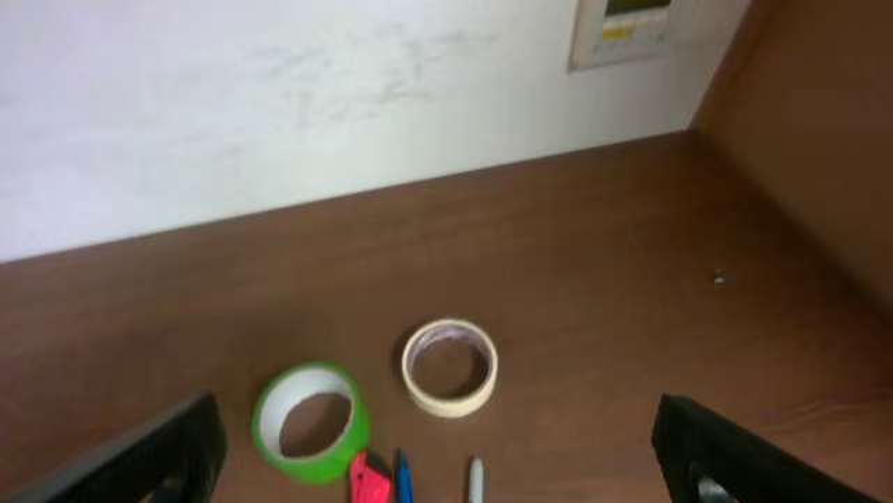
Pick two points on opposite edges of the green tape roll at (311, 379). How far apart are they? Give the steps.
Physical size ≈ 9.5 cm
Opposite edges: (267, 386), (355, 453)
Size in pixels = sqrt((355 - 267)^2 + (453 - 386)^2) = 111 px
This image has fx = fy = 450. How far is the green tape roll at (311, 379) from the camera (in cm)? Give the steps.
Depth = focal length * physical size / size in pixels = 450 * 9.5 / 111 = 38.5 cm
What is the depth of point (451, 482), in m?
0.384
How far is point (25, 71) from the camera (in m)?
0.422
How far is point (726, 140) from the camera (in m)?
0.642
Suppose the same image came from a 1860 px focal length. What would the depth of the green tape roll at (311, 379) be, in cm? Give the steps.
Depth = focal length * physical size / size in pixels = 1860 * 9.5 / 111 = 159.2 cm
